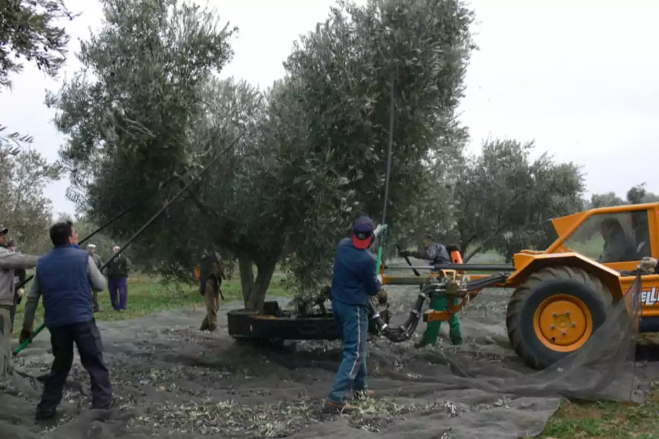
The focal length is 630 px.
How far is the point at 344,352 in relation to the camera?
620 cm

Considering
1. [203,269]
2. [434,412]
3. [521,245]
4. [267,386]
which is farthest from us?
[521,245]

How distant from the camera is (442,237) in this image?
1927 cm

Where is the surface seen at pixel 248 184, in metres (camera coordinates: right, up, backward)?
(-1.01, 0.44, -7.92)

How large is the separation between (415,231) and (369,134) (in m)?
3.05

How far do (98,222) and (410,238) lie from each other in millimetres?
4865

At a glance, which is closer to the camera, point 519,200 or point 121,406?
point 121,406

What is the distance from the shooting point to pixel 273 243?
835cm

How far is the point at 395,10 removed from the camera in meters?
7.78

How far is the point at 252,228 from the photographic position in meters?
8.16

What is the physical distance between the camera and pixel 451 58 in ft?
27.1

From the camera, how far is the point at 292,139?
25.1ft

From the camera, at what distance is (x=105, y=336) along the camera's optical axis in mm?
10570

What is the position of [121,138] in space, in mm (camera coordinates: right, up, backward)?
(-2432, 952, -7375)

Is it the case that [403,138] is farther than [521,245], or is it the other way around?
[521,245]

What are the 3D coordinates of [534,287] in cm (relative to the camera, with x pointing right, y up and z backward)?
(262, -87, -807)

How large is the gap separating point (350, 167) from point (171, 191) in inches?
94.0

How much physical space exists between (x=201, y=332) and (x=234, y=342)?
1.79 meters

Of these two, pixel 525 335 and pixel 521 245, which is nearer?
pixel 525 335

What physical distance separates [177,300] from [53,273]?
13225mm

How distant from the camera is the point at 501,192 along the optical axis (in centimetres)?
2038

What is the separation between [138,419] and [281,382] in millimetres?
1913

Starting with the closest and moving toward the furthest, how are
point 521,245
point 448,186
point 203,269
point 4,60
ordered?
1. point 4,60
2. point 203,269
3. point 448,186
4. point 521,245
